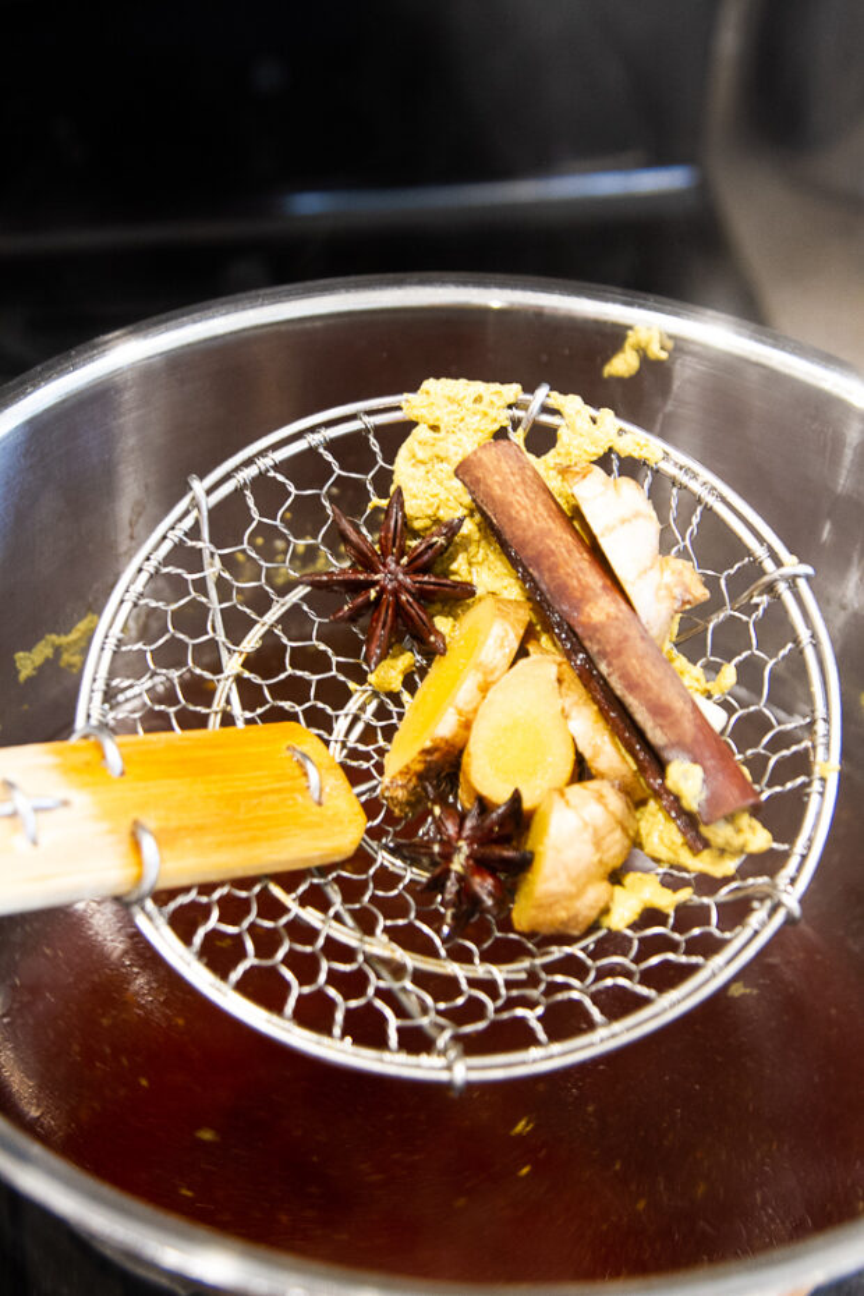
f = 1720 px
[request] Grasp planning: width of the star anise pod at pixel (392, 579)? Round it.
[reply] ~3 centimetres
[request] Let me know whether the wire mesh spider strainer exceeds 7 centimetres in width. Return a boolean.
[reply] True
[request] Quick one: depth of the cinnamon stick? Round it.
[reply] ~28 centimetres
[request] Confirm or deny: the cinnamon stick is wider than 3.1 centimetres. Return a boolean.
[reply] False
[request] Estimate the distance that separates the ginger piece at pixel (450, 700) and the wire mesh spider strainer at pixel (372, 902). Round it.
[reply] ~4 centimetres
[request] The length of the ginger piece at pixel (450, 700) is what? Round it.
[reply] ~4 centimetres
